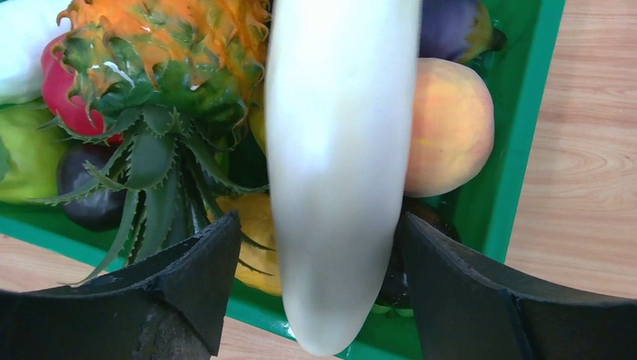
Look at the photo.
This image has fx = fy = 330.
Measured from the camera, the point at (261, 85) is 0.166 m away.
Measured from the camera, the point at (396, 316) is 0.187 m away.
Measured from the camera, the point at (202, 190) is 0.159 m away.
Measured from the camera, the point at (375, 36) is 0.109 m away.
